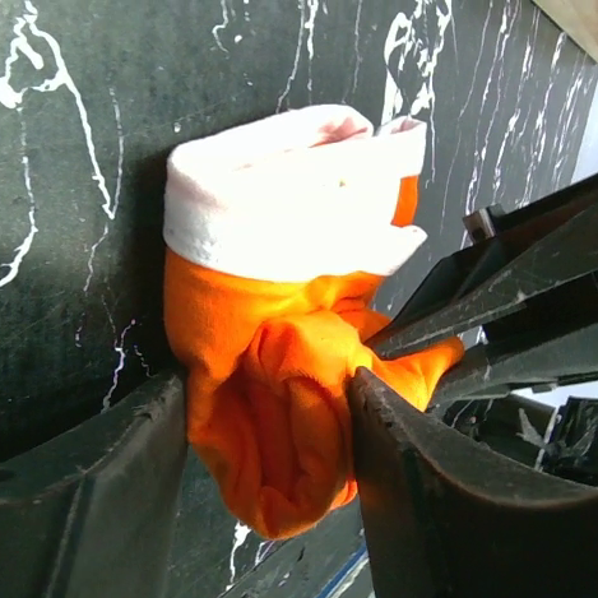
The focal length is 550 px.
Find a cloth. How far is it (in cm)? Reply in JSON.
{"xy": [290, 194], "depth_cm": 13.0}
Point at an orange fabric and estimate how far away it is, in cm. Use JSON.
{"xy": [267, 337], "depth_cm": 13.3}
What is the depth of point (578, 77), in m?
0.51
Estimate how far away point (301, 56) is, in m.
0.16
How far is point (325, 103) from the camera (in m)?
0.17
